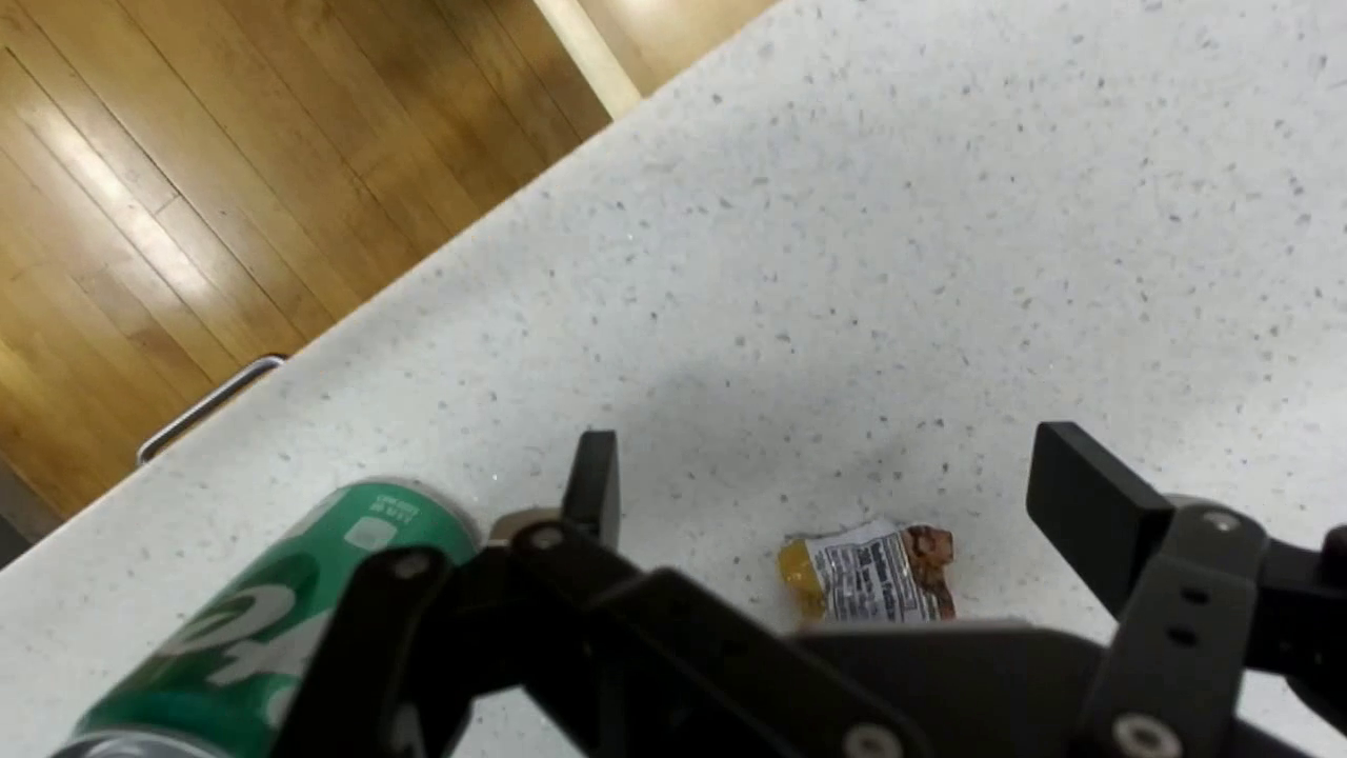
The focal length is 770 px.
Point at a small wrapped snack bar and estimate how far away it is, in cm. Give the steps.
Position in the image: (869, 576)
Edge pixels: (779, 572), (944, 572)
Size in the image = 944 - 779 = 165 px
Actual size ≈ 4.7 cm
Distance from the camera = focal length * actual size / size in the image = 770 * 4.7 / 165 = 21.9 cm
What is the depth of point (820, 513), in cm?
23.4
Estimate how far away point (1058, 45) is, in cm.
18.7
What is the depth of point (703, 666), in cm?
8.0
